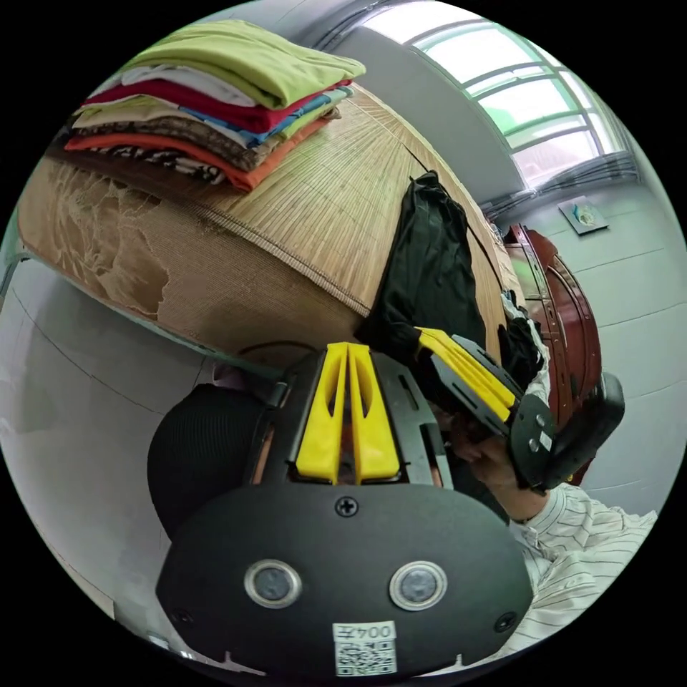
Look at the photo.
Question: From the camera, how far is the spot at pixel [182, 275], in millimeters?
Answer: roughly 224 millimeters

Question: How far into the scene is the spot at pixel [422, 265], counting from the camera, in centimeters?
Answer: roughly 42.1 centimeters

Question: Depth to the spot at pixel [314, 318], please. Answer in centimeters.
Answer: roughly 30.3 centimeters

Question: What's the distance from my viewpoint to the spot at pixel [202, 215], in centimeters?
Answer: roughly 17.7 centimeters

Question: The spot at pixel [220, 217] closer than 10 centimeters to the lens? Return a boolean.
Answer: false

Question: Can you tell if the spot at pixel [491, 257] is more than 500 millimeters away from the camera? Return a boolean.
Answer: true

